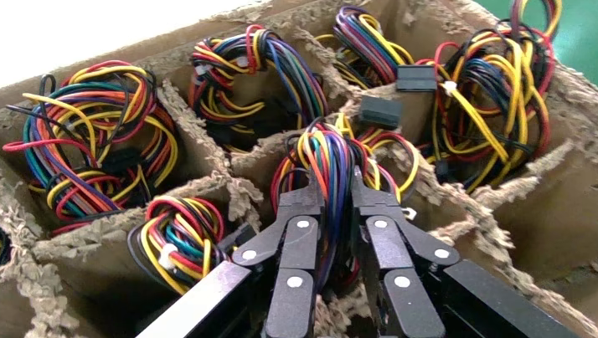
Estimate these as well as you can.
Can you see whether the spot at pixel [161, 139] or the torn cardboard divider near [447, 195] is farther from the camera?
the spot at pixel [161, 139]
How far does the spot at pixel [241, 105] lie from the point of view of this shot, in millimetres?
248 mm
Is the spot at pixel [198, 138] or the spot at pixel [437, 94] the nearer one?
the spot at pixel [198, 138]
